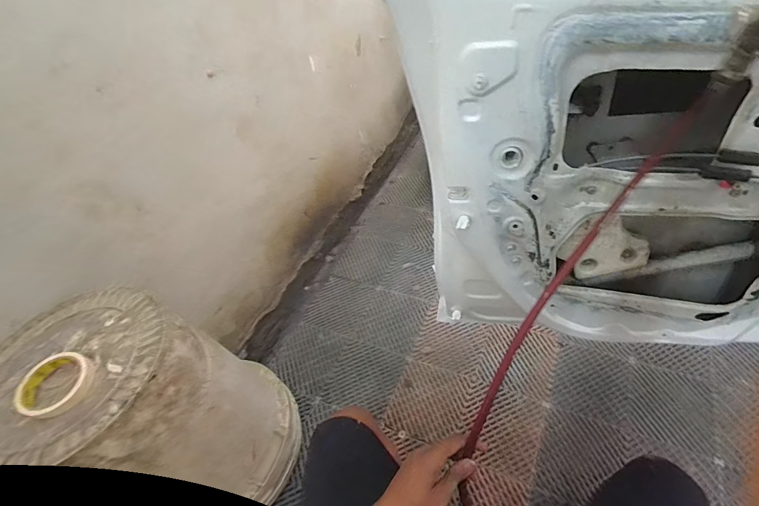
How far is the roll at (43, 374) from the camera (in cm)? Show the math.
Opposite edges: (76, 352), (27, 417)
True size ≈ 12.3 cm
Apparent size = √((76 − 27)² + (417 − 352)²) = 81 px
Focal length ≈ 380 px
Depth = focal length × true size ÷ apparent size = 380 × 12.3 ÷ 81 = 57.7 cm
